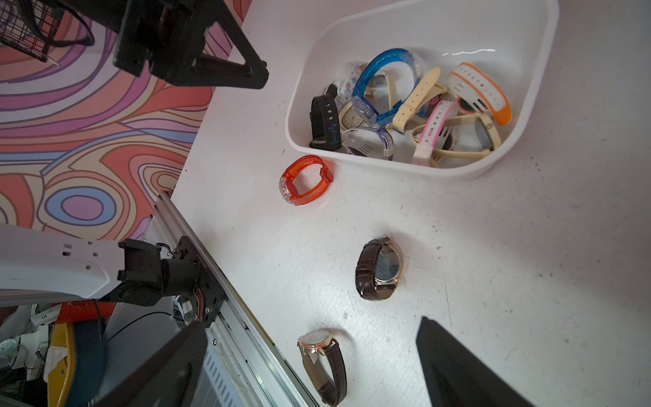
Question: Suppose the blue watch at [396, 54] stays put and the gripper edges left from the camera's view. Does the gap between them shrink?
Answer: No

Question: Scanning the camera image from right to left, does the blue watch at [396, 54] show up later than the gripper?
Answer: No

Question: If pixel rows were numbered from the bottom of the photo upward, which of the orange watch at [297, 198] or the blue watch at [396, 54] would sit on a lower-numbered row?
Answer: The orange watch

